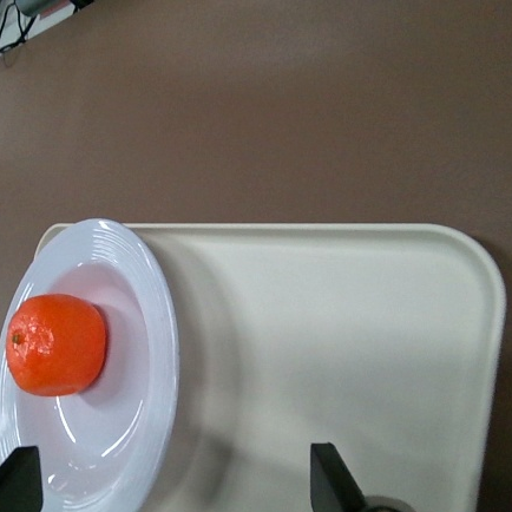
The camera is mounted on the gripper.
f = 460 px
**Question:** If the robot picked up the tray at [347, 335], would it need to carry it left or right to reach the plate at [100, 437]?
**Answer:** Left.

**Question:** Which way sideways should the orange at [56, 348] move so that it sits halfway across the photo horizontally?
**Answer:** Right.

**Question:** If the robot picked up the plate at [100, 437] and carried it to the tray at [347, 335], would that object end up farther from the camera or closer to it than where it started?
**Answer:** Closer.

**Question:** Estimate the width of the orange at [56, 348]: is it below 41 mm? True or false?
**Answer:** False.

